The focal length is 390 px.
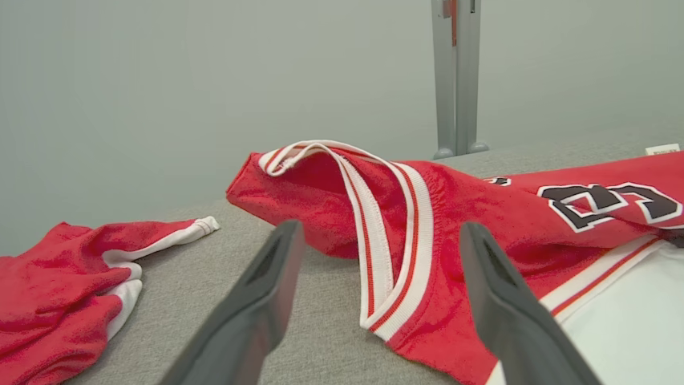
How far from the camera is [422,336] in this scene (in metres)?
0.21

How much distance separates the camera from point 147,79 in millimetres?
636

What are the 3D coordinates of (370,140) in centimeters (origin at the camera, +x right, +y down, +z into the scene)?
(5.3, -9.2, 71.0)

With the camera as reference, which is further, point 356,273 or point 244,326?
point 356,273

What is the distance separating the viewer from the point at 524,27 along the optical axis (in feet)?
2.09

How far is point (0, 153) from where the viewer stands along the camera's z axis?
67.1cm

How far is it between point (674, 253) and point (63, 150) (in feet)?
2.68

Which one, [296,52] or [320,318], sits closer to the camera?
[320,318]

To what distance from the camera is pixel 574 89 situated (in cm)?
68.9

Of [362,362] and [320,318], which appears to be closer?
[362,362]

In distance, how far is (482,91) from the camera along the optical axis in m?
0.68

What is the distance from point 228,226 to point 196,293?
0.09 meters

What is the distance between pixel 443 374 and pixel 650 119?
805 millimetres

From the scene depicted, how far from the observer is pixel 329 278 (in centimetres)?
27.2

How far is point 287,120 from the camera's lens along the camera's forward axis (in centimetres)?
68.3

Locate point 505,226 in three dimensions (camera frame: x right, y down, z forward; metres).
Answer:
(0.098, 0.020, 0.227)

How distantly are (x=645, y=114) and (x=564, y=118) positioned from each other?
172mm

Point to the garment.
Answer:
(521,234)
